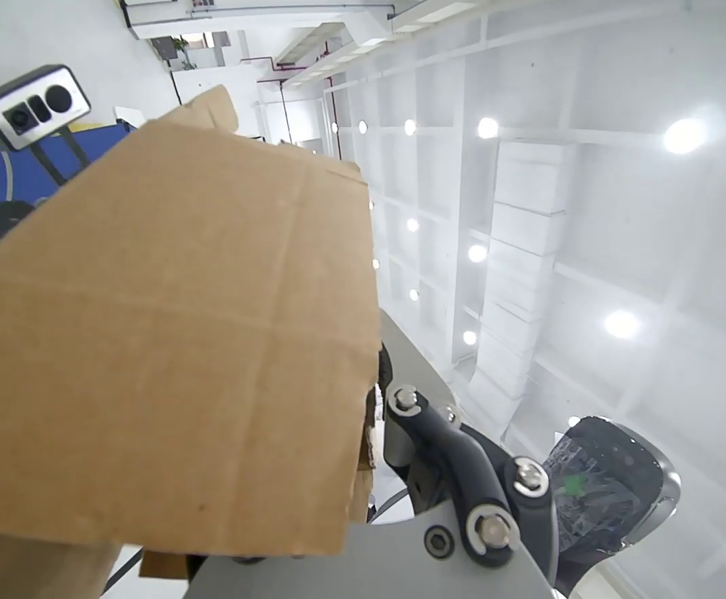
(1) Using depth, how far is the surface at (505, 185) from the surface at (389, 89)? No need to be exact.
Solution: Just about 355 cm.
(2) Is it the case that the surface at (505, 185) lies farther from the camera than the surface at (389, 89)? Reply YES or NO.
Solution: NO.
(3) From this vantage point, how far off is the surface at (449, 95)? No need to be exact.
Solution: 597 cm or so.
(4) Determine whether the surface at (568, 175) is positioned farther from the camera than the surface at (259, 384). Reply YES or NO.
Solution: YES.
